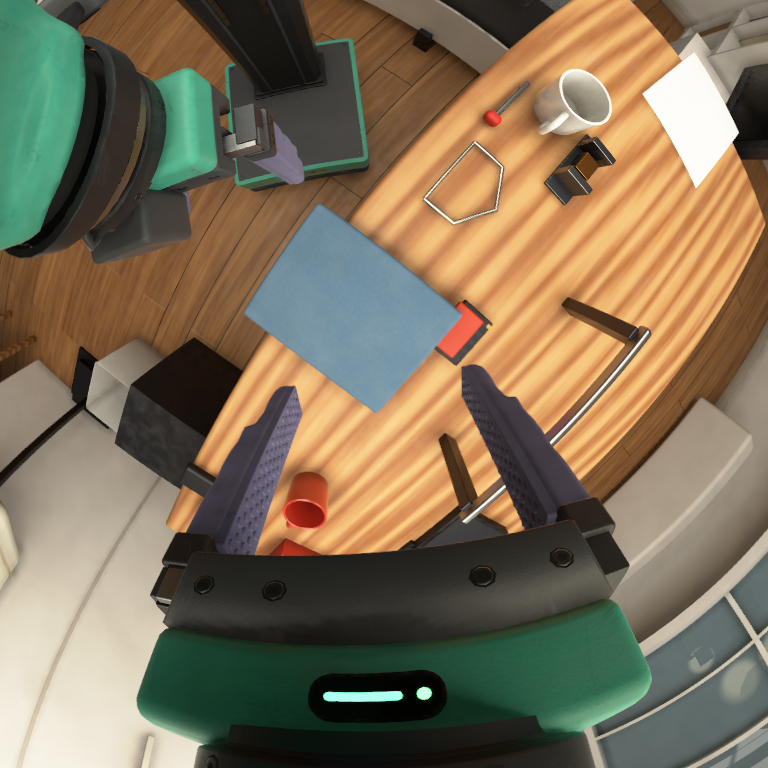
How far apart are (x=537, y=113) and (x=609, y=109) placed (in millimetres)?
114

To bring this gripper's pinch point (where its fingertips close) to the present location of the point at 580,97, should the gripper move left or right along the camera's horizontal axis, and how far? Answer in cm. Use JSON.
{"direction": "right", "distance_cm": 30.5}

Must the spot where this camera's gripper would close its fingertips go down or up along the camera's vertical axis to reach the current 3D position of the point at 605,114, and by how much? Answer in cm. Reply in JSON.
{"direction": "up", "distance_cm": 38.5}

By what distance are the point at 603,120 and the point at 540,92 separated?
106 millimetres

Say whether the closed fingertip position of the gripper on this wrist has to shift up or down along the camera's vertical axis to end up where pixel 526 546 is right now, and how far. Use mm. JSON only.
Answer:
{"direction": "down", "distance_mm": 27}

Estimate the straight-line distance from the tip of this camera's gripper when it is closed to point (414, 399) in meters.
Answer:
0.408

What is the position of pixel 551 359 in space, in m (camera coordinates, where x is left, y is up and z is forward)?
(-0.294, 0.043, 0.552)

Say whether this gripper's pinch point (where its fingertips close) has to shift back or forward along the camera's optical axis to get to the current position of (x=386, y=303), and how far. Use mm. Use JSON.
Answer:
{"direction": "forward", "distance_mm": 298}

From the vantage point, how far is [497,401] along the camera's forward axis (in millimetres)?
125

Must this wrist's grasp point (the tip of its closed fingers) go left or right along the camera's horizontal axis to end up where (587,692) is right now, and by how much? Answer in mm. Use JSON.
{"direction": "right", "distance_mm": 30}

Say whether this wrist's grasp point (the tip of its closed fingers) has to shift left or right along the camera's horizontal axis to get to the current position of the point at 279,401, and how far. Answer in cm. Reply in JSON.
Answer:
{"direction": "left", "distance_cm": 4.5}

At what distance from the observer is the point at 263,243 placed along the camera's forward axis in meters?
1.117

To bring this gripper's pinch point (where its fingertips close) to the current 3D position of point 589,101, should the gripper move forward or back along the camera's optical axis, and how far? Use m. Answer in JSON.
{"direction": "forward", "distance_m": 0.158}

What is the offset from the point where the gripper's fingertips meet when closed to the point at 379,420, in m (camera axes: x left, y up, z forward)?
(0.006, -0.059, 0.417)

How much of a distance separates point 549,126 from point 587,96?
0.119m

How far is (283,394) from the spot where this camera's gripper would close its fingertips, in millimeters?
46

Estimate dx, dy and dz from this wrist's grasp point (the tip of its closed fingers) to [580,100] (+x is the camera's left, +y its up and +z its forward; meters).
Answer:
(-0.307, 0.444, 0.172)

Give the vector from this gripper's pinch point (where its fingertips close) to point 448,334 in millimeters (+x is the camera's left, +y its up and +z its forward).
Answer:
(-98, 77, 332)

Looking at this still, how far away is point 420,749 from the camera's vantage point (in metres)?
0.021

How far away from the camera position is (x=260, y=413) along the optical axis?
570 mm
